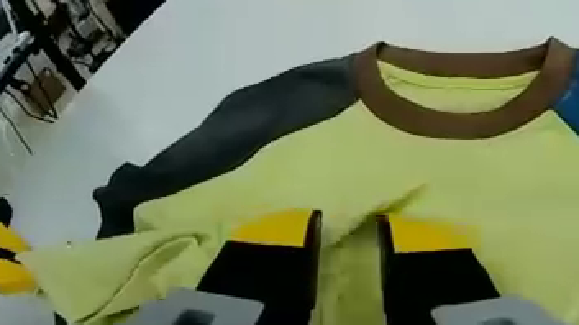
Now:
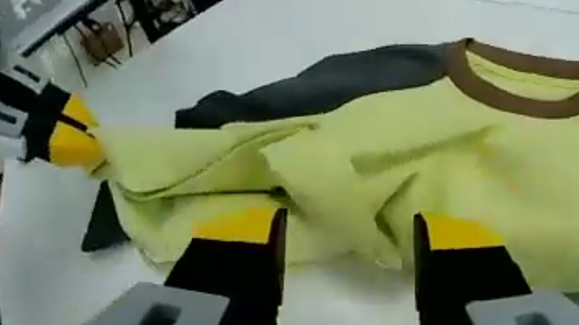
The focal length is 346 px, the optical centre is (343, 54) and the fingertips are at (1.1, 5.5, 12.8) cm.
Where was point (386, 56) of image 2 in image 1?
[289, 84]
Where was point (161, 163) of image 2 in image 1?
[89, 282]
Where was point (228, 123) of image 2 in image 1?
[141, 205]
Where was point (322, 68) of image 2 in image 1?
[223, 112]
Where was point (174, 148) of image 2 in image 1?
[96, 263]
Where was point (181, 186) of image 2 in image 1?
[112, 303]
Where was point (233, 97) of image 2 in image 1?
[139, 170]
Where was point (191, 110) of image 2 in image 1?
[105, 191]
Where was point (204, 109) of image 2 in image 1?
[115, 191]
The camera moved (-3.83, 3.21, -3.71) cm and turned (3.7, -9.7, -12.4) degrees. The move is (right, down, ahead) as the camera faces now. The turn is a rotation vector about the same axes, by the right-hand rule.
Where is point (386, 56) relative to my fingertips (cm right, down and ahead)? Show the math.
Same point in image 1: (289, 84)
Lens distortion: small
Corrected for the turn = (289, 84) rotated by (-3.7, 9.7, 12.4) degrees = (340, 100)
Shift in x = 340 - 386 = -46 px
Pixels from centre = 340 - 343 = -3 px
Depth = (focal length * move right - pixels from centre * move ahead) / shift = (346 * (-3.83) - (-3) * (-3.71)) / (-46) = (-1325.18 - 11.13) / (-46) = -1336.31 / (-46) = 29.1 cm
Right of the camera = (x - centre x) * depth / focal length = (386 - 343) * 29.1 / 346 = 3.6 cm
Down from the camera = (y - centre y) * depth / focal length = (56 - 54) * 29.1 / 346 = 0.2 cm
From the fingertips = (right, down, depth) - fingertips = (3.6, 0.2, 29.1) - (1.1, 5.5, 12.8) = (2.5, -5.3, 16.3) cm
Between the fingers? no
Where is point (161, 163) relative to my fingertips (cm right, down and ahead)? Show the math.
Same point in image 1: (89, 282)
Lens distortion: too large to triangulate
Estimated depth ~ 17.7 cm
Right of the camera ~ -10.8 cm
Down from the camera ~ 6.4 cm
From the fingertips = (right, down, depth) - fingertips = (-10.8, 6.4, 17.7) - (1.1, 5.5, 12.8) = (-11.9, 0.9, 4.9) cm
Between the fingers? no
